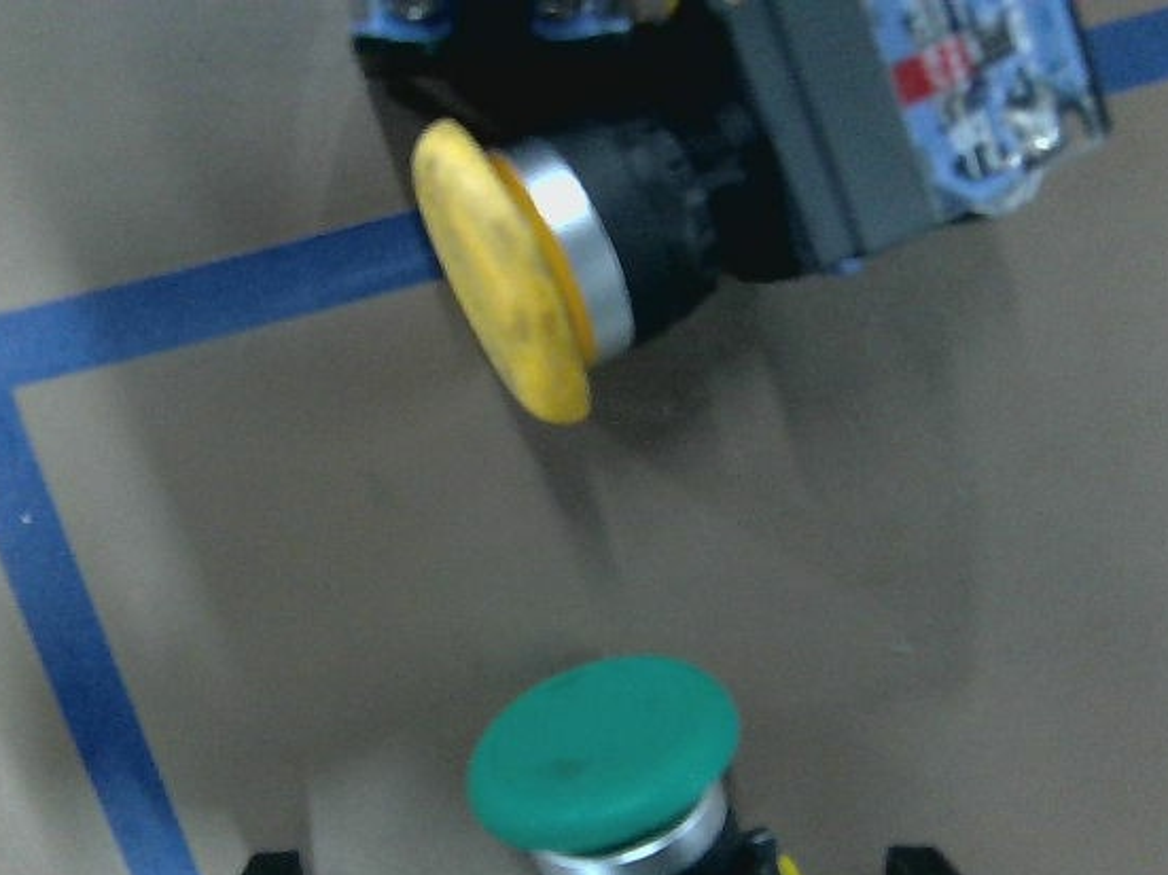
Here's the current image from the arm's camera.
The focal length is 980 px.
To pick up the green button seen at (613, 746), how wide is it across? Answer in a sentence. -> Edge to edge, the green button seen at (613, 746) spans 37 mm.
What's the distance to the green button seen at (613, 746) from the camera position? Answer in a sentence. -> By my estimate, the green button seen at (613, 746) is 128 mm from the camera.
